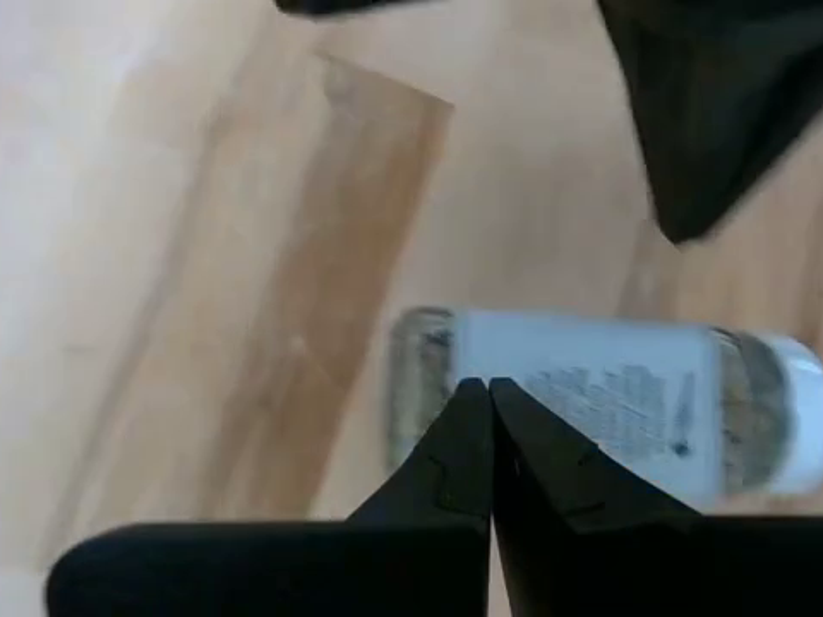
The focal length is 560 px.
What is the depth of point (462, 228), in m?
0.168
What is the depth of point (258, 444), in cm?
15.0
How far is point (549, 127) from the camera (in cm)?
17.8
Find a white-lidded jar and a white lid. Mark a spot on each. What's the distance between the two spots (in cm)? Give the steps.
White-lidded jar: at (702, 401), depth ≈ 12.9 cm
White lid: at (811, 453), depth ≈ 13.2 cm
Difference across the image ≈ 3.1 cm
Depth difference = 13.2 − 12.9 = 0.3 cm
Straight-line distance = √(difference across the image² + depth difference²) = √(3.1² + 0.3²) = 3.1 cm
